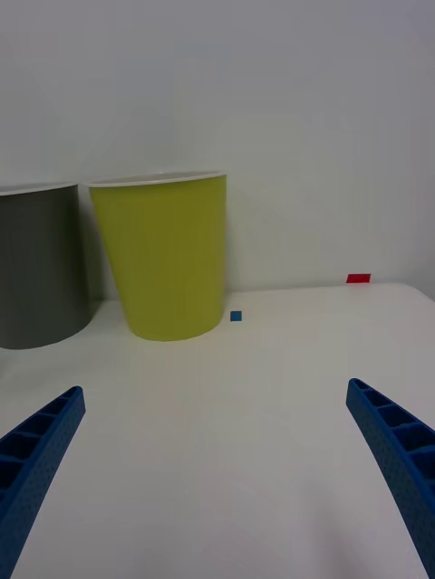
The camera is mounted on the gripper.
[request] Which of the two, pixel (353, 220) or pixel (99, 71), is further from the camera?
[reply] My answer is pixel (353, 220).
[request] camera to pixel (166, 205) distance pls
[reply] That's 43.6 cm.
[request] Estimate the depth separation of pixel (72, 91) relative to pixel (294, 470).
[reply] 23.2 cm farther.
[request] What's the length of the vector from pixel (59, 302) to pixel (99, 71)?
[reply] That's roughly 35.2 cm.
